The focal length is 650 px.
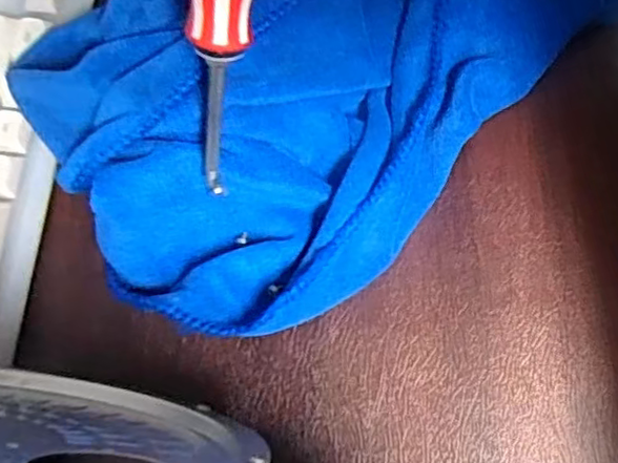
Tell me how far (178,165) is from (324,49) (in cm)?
9.2

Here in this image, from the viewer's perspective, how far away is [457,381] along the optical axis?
31.6cm

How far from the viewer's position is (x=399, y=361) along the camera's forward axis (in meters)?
0.32

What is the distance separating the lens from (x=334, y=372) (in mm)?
326

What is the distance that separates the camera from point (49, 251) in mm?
353

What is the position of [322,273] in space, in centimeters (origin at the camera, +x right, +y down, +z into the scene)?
(0.8, 1.9, 31.1)

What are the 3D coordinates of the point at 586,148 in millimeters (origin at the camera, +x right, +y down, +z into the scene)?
(151, -45, 332)

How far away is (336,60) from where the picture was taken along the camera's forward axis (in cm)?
32.9

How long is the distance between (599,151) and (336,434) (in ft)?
0.66

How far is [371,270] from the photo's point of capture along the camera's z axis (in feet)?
1.03

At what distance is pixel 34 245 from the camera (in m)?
0.35

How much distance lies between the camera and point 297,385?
12.89 inches

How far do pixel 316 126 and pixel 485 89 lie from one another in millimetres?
89

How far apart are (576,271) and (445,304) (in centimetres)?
7.0

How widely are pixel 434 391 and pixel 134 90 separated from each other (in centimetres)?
20.0

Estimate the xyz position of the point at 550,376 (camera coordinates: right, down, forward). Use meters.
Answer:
(0.119, 0.072, 0.308)

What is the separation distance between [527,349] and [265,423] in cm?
13.2

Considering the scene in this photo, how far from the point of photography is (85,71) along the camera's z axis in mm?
316
